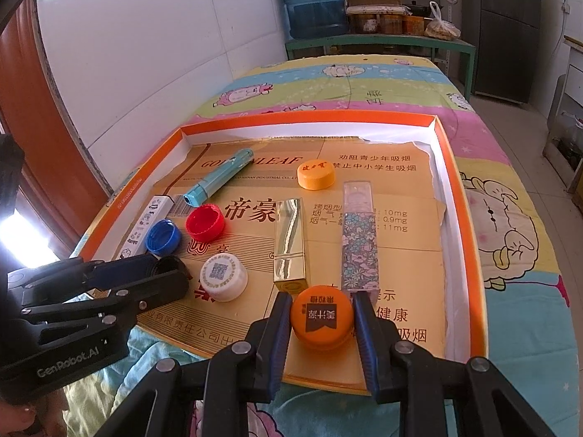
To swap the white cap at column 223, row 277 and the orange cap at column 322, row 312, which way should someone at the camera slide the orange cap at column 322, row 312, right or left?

Left

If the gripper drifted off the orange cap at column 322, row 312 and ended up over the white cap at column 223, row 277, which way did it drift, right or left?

Left

